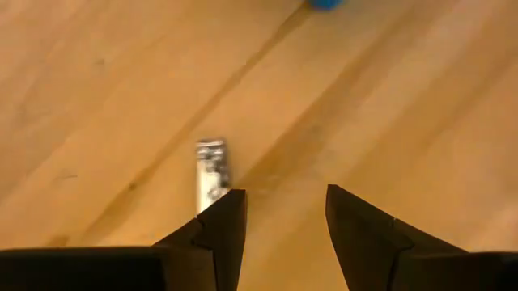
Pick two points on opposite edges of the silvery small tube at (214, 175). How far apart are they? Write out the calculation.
Actual span ≈ 2.0 cm
Endpoints: (197, 175), (229, 175)
Apparent span = 229 − 197 = 32 px
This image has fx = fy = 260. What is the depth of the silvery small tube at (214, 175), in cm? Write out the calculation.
Depth = focal length × actual span / apparent span = 260 × 2.0 / 32 = 16.2 cm
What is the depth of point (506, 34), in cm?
18.0
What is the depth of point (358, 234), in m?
0.077
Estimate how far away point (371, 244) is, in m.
0.070
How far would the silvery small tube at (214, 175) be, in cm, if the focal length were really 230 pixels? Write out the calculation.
Depth = focal length × actual span / apparent span = 230 × 2.0 / 32 = 14.4 cm
